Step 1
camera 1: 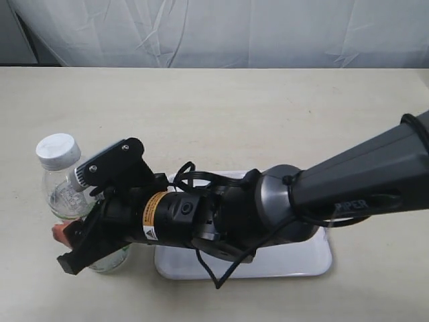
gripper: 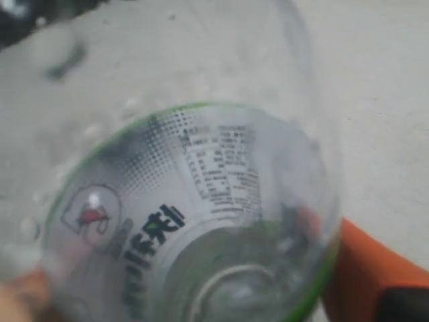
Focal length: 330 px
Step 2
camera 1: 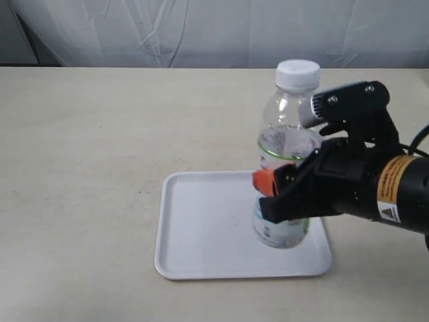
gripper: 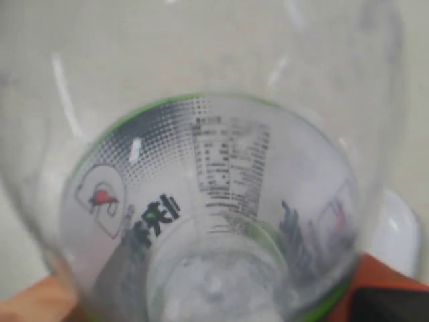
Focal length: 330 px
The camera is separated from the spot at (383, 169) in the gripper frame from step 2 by 0.334 m.
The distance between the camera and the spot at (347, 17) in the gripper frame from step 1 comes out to 0.384 m.
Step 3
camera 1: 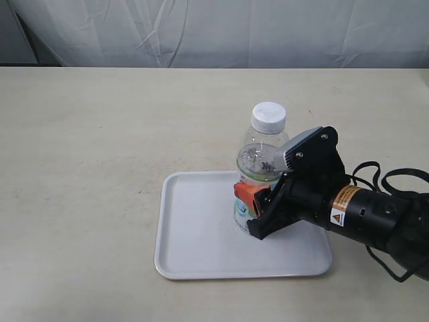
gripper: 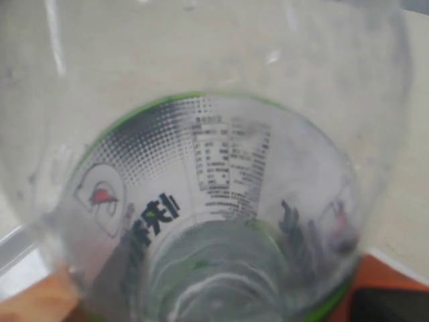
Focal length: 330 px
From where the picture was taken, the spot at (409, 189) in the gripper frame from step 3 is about 0.257 m away.
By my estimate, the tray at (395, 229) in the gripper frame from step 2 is 0.297 m from the camera.
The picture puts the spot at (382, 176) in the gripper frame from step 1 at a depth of 0.236 m.
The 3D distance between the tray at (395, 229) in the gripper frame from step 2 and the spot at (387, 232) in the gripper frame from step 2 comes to 0.008 m.
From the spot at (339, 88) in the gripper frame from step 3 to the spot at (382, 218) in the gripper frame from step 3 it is 0.163 m.
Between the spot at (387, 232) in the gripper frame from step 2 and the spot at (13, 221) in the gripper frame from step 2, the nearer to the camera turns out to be the spot at (387, 232) in the gripper frame from step 2.
